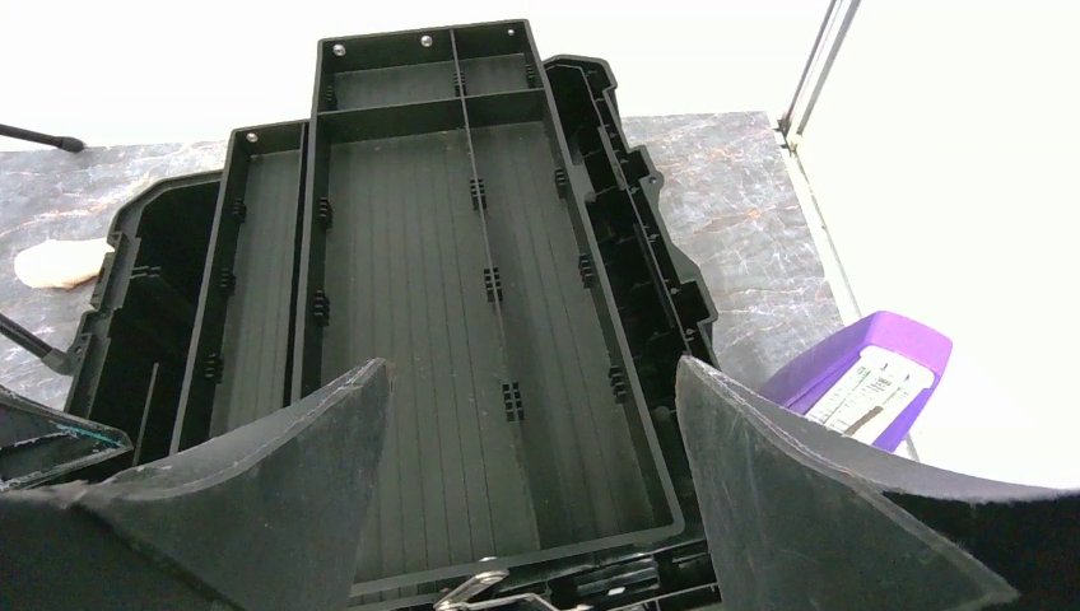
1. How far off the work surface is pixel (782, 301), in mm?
0
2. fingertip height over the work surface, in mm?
312
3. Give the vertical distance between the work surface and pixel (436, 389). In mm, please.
195
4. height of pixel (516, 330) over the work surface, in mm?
193
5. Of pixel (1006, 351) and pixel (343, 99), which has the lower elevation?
pixel (1006, 351)
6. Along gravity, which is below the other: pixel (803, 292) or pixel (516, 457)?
pixel (803, 292)
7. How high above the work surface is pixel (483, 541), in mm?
196
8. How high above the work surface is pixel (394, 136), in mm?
197
